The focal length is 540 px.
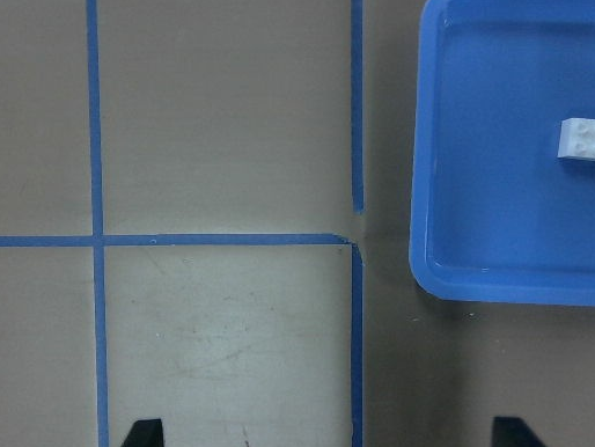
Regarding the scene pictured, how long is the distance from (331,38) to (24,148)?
0.991 ft

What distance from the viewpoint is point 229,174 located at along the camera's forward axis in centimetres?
49.2

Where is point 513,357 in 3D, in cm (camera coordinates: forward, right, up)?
(48.6, 19.5, -12.1)

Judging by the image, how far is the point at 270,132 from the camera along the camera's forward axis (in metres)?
0.489

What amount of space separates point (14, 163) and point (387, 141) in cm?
34.8

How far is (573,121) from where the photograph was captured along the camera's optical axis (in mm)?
454

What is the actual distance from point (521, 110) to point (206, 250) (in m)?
0.308

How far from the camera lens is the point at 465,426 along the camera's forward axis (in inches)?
19.31

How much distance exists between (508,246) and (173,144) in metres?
0.317

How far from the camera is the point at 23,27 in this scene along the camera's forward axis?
0.496 metres

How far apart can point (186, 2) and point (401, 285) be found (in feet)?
1.054

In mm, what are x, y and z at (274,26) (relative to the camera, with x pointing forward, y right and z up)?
(484, -20, 177)

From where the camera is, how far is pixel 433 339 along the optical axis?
0.489m

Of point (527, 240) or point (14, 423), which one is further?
point (14, 423)

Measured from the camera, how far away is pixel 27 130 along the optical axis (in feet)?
1.640

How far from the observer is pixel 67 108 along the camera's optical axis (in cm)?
49.7

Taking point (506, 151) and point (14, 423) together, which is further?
point (14, 423)

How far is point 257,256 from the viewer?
494 millimetres

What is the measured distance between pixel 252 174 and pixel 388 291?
163 mm

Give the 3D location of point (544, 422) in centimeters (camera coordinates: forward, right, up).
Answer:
(48.7, 22.4, -18.0)
